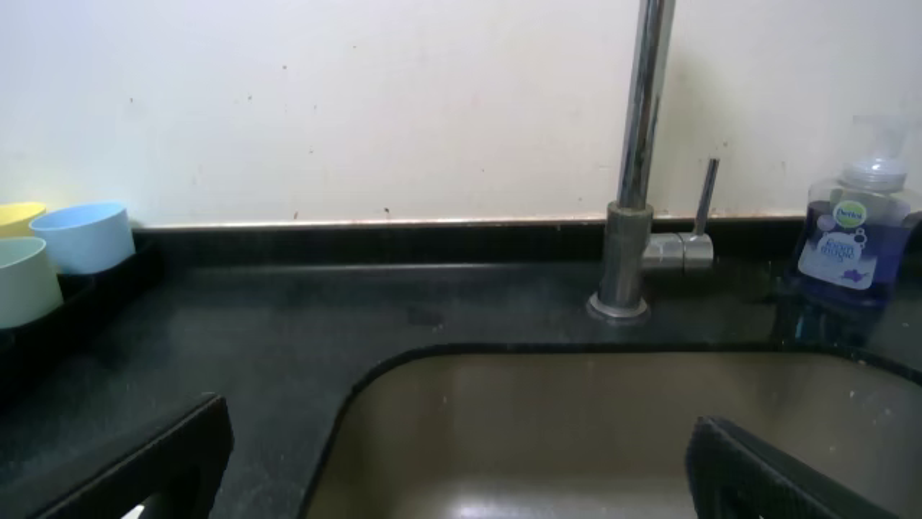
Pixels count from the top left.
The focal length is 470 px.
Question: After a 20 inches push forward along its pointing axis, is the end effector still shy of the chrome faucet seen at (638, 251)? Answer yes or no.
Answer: No

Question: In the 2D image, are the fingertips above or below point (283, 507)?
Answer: The fingertips appear above point (283, 507) in the 2D image.

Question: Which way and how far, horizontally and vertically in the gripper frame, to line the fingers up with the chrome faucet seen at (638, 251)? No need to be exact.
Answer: Move the gripper 0.14 metres right and 0.09 metres down.

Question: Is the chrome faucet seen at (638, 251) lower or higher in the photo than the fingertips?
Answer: The chrome faucet seen at (638, 251) is higher in the photo.

